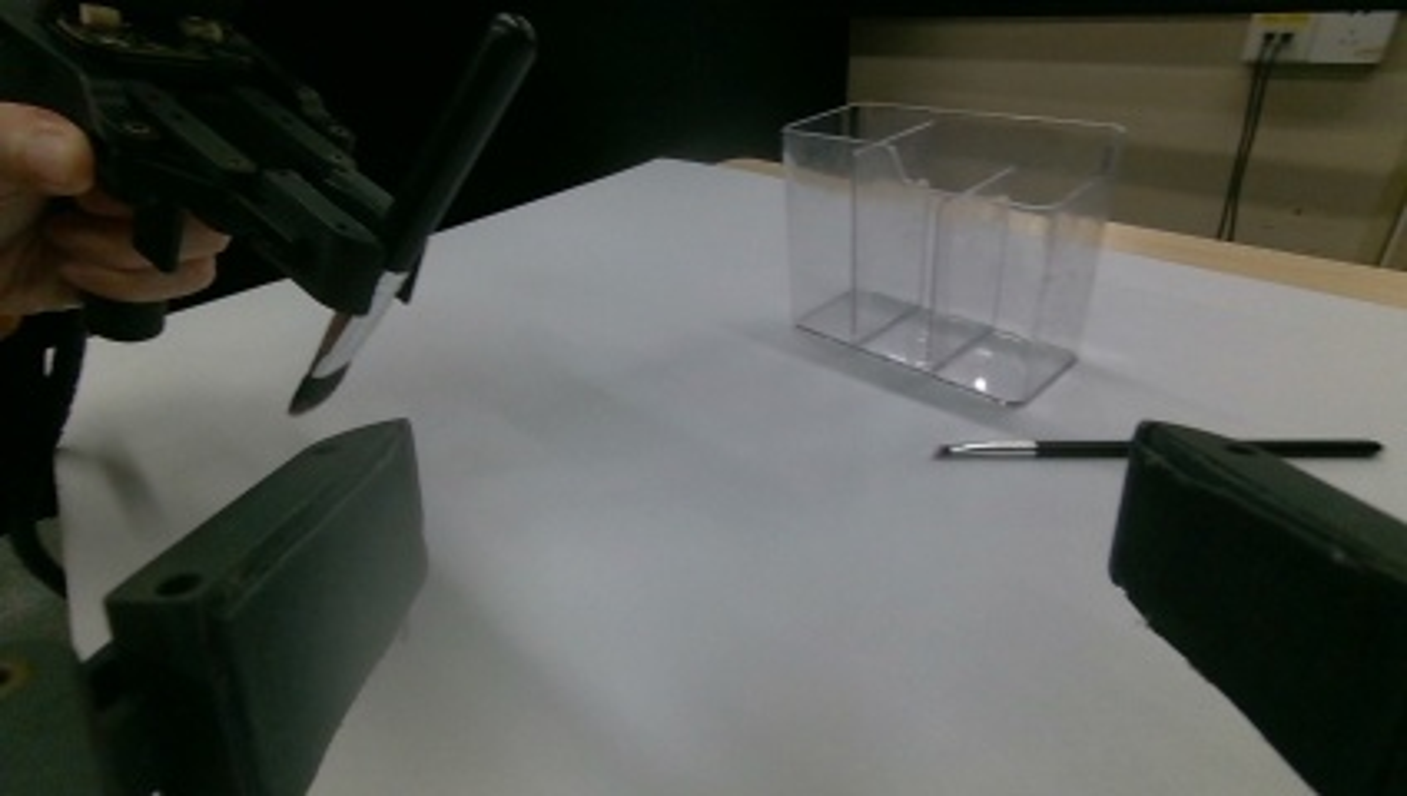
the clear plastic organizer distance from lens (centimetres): 28
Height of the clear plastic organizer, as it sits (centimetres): 10
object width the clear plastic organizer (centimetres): 13
